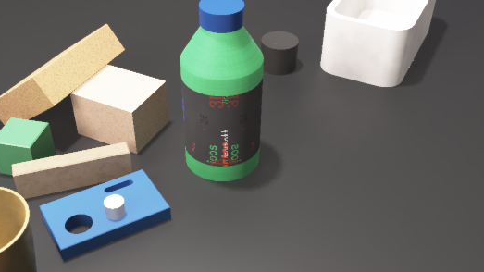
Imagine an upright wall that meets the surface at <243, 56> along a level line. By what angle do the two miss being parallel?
About 32°

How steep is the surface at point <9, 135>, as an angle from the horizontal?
About 0°

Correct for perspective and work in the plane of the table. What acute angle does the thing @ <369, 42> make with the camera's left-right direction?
About 64°

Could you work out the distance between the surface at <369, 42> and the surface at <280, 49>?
About 8 centimeters

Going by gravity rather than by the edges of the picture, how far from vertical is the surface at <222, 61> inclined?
About 32°

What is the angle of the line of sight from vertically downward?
About 52°

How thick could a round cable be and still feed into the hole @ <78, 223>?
About 2 centimeters

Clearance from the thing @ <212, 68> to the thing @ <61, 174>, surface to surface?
About 4 centimeters

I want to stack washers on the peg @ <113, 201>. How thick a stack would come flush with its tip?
About 1 centimeter

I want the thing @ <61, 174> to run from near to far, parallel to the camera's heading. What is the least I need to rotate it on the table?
About 70°

